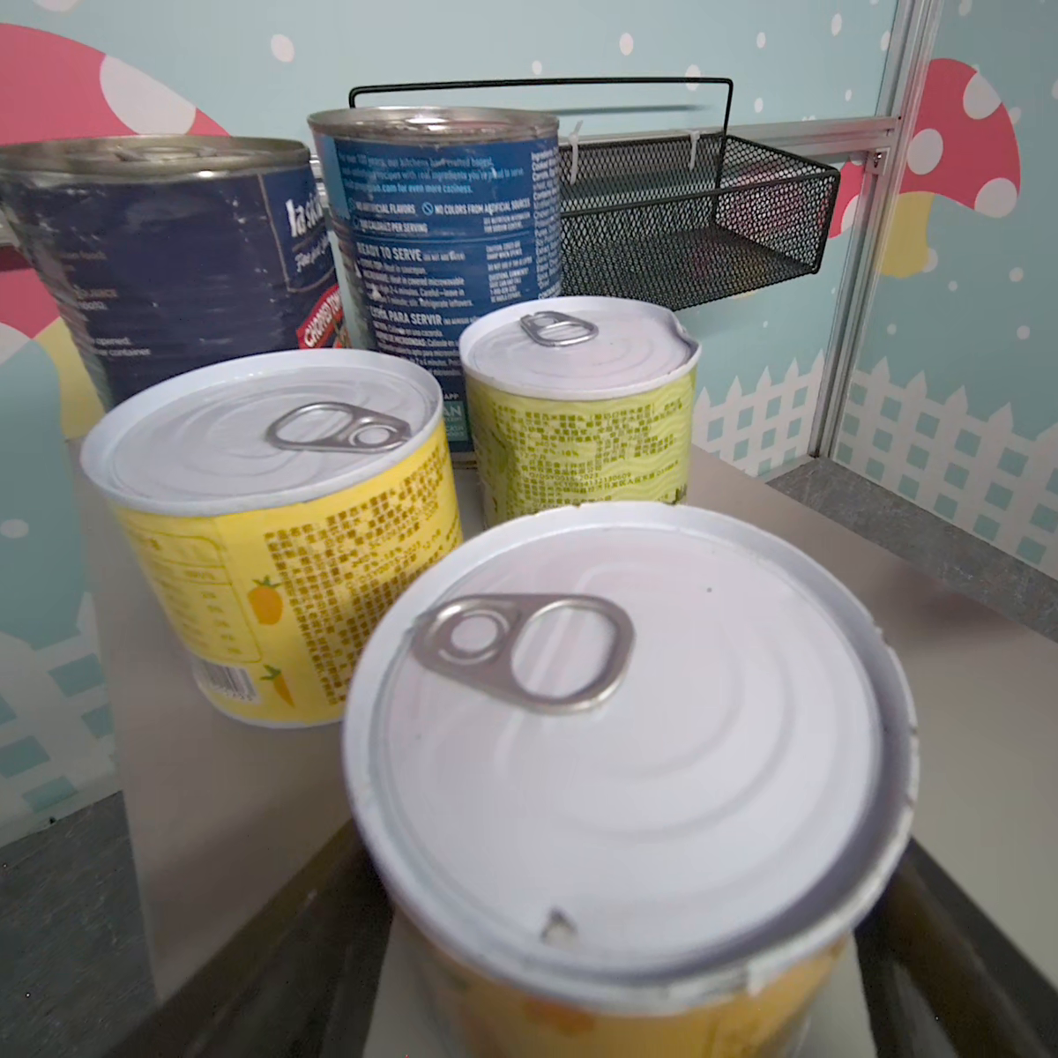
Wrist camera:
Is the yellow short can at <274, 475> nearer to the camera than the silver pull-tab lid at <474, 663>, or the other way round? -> Pretty sure it's the silver pull-tab lid.
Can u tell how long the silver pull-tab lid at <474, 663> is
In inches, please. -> Probably 1.2 in.
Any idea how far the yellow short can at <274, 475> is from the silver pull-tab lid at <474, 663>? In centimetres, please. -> The distance is about 7.3 cm.
